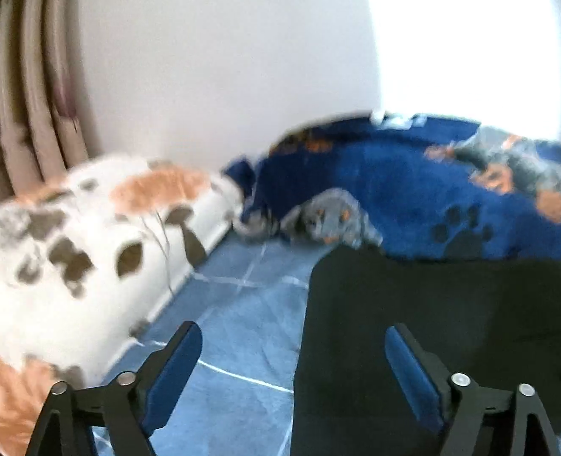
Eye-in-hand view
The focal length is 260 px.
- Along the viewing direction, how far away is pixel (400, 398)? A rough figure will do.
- 0.14 m
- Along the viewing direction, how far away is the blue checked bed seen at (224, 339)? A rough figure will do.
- 0.24 m
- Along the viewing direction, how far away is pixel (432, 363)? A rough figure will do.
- 0.07 m
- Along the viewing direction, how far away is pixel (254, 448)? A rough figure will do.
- 0.14 m
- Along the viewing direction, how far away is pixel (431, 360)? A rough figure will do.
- 0.07 m
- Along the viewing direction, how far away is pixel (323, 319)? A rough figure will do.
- 0.21 m
